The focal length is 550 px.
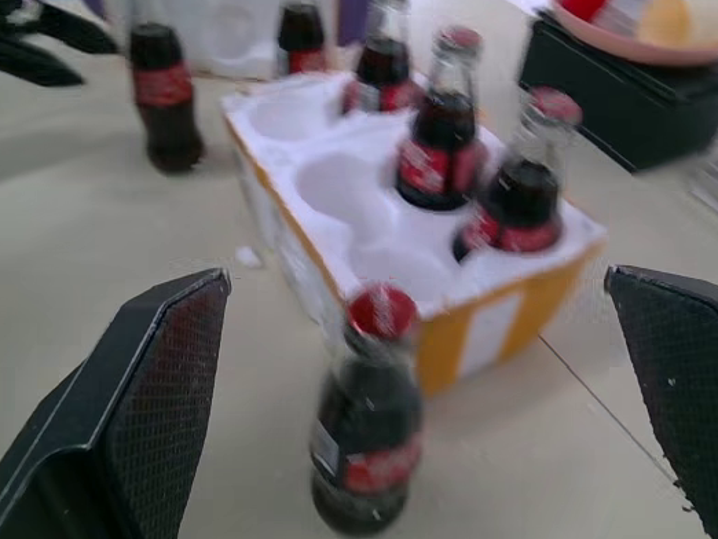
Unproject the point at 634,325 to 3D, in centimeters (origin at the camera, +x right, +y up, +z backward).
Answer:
(4.7, -1.0, -9.4)

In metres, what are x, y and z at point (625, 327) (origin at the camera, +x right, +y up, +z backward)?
(0.048, -0.010, -0.098)

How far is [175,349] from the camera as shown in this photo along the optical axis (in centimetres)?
7.5

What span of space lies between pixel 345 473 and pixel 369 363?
0.070 meters

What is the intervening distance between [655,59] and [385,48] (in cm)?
27.7

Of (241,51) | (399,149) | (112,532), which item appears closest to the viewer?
(112,532)

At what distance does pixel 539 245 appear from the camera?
0.318 m

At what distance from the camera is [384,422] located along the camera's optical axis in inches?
9.04

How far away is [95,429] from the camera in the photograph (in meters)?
0.056

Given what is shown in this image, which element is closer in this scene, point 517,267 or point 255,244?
point 517,267

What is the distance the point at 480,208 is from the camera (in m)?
0.325

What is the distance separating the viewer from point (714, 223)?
0.510m

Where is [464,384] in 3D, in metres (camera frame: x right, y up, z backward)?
(0.072, -0.079, -0.377)

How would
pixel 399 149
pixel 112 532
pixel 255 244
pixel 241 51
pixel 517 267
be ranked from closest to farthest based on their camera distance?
1. pixel 112 532
2. pixel 517 267
3. pixel 399 149
4. pixel 255 244
5. pixel 241 51

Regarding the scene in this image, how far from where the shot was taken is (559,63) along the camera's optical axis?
59.4 centimetres

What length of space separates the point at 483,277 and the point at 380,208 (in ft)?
0.342

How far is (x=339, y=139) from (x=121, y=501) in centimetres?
35.6

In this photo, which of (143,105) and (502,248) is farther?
(143,105)

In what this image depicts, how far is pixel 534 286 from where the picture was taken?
1.060ft

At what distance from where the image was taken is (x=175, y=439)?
74 mm

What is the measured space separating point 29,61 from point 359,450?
38.5 cm

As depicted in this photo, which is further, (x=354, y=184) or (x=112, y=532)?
(x=354, y=184)
